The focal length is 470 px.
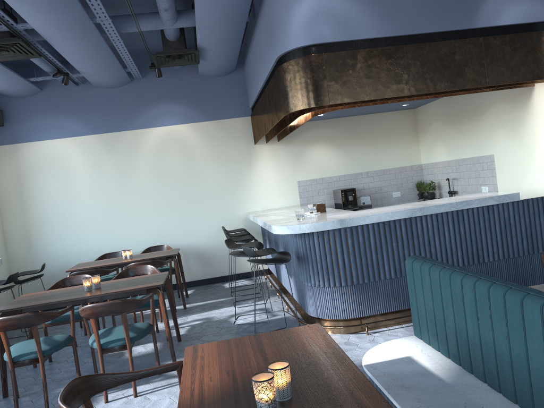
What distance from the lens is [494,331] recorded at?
206 cm

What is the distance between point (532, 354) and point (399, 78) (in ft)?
11.2

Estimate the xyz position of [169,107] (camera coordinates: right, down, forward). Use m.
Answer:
(-1.67, -1.58, 7.69)

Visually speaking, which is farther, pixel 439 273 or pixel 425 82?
pixel 425 82

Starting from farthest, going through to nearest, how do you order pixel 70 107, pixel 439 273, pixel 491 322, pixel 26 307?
pixel 70 107, pixel 26 307, pixel 439 273, pixel 491 322

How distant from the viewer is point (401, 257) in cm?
449

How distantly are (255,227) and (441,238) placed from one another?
3.89m

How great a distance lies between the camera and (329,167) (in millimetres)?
8088

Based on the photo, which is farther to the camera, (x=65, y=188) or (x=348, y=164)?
(x=348, y=164)

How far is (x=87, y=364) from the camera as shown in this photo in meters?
4.65

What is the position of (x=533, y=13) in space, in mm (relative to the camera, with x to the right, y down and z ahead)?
(2696, -1966, 4864)

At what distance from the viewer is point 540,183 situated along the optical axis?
5.45 m

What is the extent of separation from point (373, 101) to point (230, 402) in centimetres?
382

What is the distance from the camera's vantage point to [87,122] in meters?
7.52

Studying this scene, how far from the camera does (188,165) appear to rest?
7.76 m

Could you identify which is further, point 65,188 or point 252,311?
point 65,188

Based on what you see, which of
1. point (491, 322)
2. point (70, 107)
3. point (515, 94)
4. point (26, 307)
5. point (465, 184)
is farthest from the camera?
point (70, 107)

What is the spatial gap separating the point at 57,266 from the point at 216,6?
495 cm

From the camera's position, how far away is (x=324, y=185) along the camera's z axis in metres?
8.08

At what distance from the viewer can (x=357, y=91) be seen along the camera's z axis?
4620mm

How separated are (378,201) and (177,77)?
3992 mm

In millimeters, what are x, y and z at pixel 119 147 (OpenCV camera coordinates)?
(-2456, -904, 7601)

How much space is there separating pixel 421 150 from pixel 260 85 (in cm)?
347
